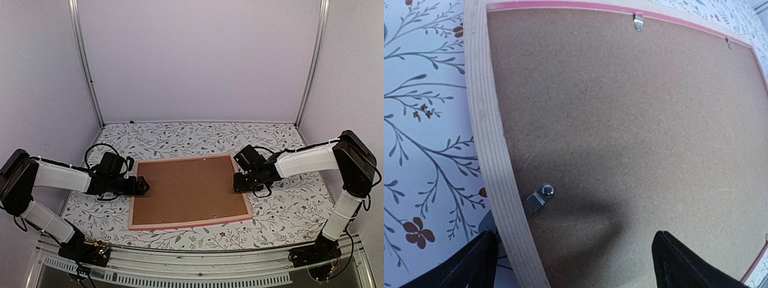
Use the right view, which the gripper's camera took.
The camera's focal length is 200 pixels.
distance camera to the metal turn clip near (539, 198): 4.2 inches
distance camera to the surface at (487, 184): 3.6 inches
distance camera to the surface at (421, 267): 3.1 inches
